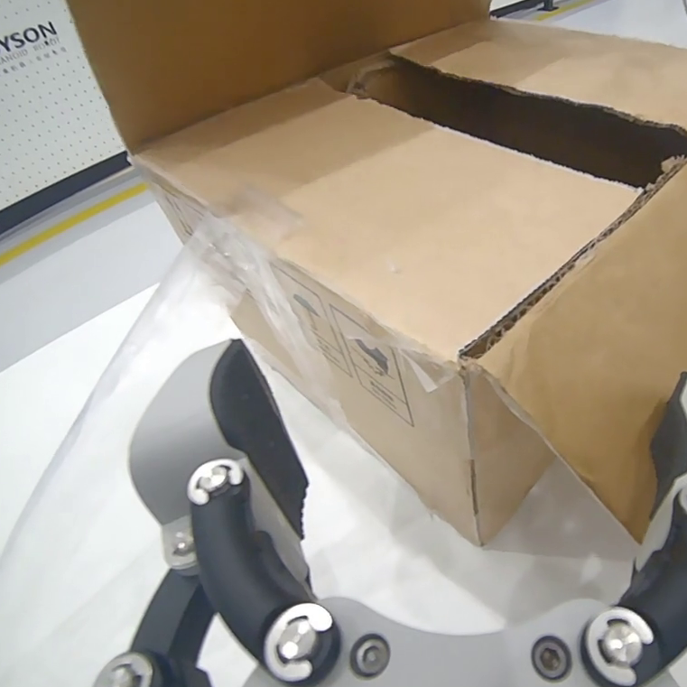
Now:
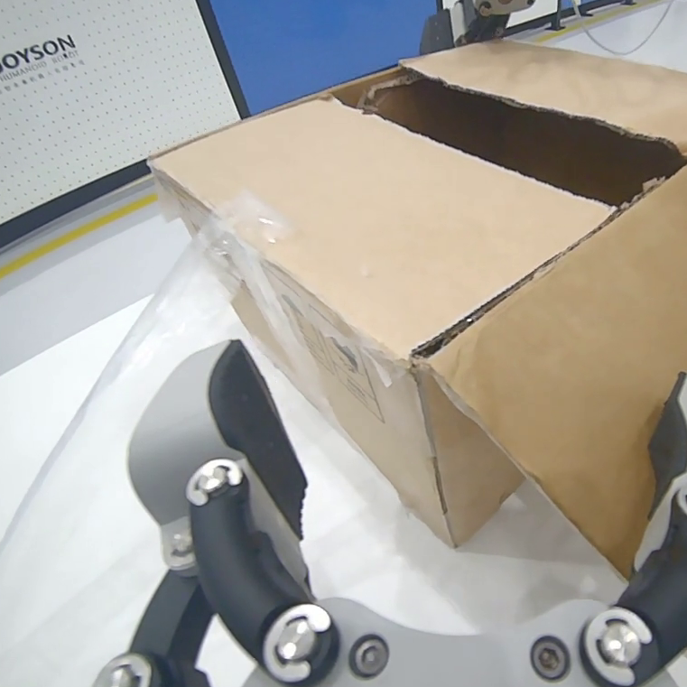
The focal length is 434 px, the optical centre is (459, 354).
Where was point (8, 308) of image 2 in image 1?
out of view
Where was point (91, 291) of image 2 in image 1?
[81, 285]
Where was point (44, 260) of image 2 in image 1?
[32, 254]
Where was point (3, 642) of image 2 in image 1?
[8, 655]
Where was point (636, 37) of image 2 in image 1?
[631, 17]
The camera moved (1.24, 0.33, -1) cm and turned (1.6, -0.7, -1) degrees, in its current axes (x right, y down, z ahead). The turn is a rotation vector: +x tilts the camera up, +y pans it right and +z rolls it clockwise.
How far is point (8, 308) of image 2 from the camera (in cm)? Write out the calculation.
Same point in image 1: out of view, so can't triangulate
Depth ≈ 142.5 cm
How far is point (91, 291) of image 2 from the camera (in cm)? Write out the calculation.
Same point in image 1: (81, 285)
Lens distortion: too large to triangulate
Depth ≈ 146.2 cm
